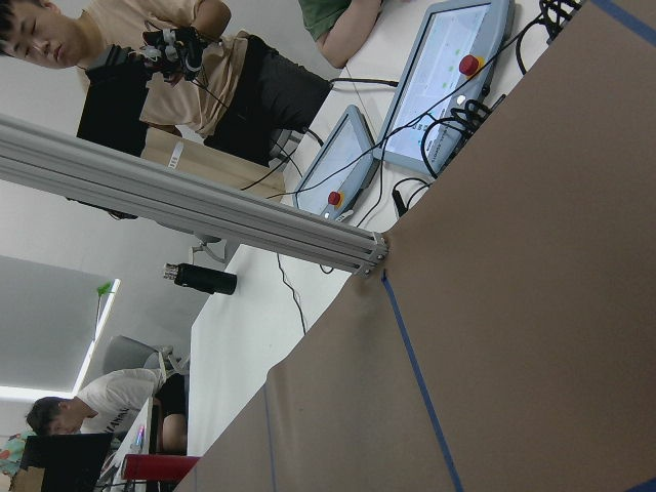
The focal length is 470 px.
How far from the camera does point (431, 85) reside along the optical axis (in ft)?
2.67

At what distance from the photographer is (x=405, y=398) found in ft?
1.89

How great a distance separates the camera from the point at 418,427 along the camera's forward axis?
0.54m

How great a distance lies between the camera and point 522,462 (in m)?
0.42

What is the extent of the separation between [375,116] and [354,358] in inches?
21.77

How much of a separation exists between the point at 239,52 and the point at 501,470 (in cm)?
150.0

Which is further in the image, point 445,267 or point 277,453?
point 277,453

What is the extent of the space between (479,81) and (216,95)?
1.08 metres

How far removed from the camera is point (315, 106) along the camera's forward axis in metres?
1.45

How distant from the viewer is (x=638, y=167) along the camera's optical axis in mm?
399

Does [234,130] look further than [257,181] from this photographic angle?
Yes

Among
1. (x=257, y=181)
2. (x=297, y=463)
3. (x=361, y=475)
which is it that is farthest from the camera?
(x=257, y=181)

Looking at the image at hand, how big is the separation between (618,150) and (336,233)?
13.04 inches

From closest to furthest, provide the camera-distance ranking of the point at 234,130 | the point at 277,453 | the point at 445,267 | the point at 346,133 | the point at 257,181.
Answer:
the point at 445,267, the point at 277,453, the point at 346,133, the point at 257,181, the point at 234,130

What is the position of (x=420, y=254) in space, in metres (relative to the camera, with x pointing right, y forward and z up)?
(0.119, 0.615, -0.013)

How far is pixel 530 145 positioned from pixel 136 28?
1.36 metres

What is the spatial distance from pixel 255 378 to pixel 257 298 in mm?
229

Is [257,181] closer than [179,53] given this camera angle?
No

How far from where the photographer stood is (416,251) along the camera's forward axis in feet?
2.04

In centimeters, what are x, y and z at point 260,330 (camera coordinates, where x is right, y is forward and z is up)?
(-18.4, 127.8, -23.2)

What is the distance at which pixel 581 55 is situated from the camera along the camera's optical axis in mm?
476

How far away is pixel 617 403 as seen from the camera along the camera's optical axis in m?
0.37

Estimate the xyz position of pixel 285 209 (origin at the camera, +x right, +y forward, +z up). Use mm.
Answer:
(-55, 598, 44)
